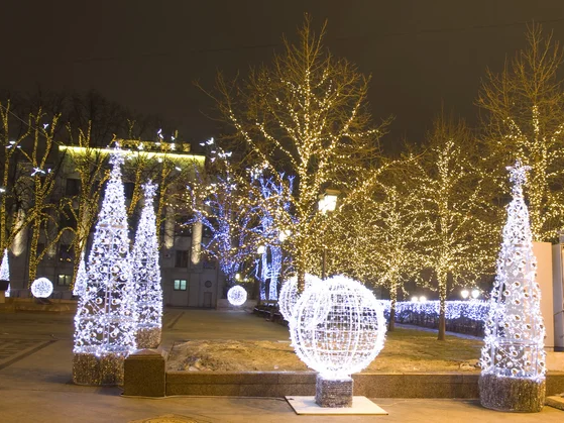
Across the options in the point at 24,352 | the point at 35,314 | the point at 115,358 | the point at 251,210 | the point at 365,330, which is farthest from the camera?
the point at 35,314

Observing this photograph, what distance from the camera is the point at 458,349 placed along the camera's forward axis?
58.6 feet

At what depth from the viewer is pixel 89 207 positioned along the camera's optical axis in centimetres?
3972

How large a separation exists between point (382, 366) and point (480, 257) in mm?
10075

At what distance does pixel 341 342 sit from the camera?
9428mm

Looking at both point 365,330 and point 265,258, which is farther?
point 265,258

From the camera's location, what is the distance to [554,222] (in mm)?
22321

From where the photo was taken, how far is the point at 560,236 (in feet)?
68.8

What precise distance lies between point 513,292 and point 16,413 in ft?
25.5

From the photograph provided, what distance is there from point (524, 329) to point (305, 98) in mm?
8771

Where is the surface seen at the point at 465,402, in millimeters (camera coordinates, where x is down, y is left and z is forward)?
(3254, -3134, 10805)

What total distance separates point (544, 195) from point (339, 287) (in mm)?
10746

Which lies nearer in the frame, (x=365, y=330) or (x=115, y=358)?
(x=365, y=330)

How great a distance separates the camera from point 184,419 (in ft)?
28.6

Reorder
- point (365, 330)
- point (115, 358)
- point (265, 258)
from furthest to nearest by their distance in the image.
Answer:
point (265, 258), point (115, 358), point (365, 330)

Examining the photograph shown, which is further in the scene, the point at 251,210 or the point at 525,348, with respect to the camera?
the point at 251,210

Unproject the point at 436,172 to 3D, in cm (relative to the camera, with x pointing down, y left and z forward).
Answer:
(-149, -586, 2402)

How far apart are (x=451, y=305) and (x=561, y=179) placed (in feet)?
33.4

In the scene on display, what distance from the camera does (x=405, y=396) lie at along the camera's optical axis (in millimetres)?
10925

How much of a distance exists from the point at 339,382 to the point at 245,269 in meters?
43.0

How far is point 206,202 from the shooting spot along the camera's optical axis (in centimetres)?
2277

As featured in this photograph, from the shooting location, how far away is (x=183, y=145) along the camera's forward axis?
172 ft

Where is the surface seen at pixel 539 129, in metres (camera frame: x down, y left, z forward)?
(-2.24, -7.06, 17.36)
